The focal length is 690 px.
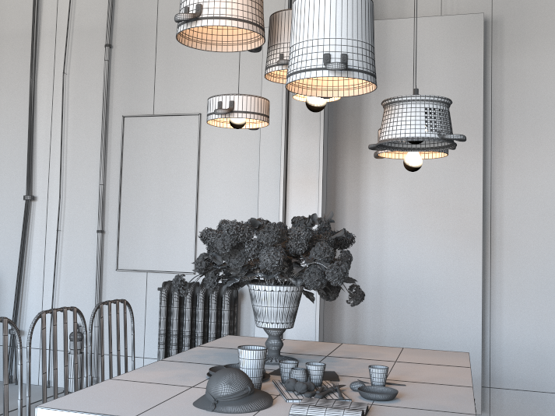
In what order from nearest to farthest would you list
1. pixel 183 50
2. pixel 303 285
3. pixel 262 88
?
1. pixel 303 285
2. pixel 262 88
3. pixel 183 50

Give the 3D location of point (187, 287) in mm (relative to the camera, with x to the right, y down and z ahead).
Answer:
(-697, 611, 5303)

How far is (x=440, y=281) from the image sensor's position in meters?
5.00

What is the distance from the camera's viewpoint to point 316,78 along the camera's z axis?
8.22 feet

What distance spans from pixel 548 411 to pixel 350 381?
117 inches

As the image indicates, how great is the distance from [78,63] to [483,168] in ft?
11.6

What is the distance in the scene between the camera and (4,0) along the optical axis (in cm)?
627

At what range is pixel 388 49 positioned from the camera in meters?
5.19

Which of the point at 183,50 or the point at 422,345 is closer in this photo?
the point at 422,345

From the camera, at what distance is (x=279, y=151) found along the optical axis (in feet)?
17.6

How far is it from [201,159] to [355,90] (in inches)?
131

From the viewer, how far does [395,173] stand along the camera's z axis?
16.8 ft

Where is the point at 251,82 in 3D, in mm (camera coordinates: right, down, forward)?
(-211, -1025, 5622)

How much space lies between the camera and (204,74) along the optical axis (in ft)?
18.8

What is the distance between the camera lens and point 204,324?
5363 millimetres

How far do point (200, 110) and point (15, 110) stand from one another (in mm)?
1801

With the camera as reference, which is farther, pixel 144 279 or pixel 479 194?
pixel 144 279

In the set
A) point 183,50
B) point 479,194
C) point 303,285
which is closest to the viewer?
point 303,285

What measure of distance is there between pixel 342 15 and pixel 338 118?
3030 millimetres

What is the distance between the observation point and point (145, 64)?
5871 mm

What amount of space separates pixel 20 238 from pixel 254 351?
4.38 metres

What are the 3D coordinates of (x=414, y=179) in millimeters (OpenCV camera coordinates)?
(996, -211, 5087)

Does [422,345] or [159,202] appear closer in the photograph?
[422,345]
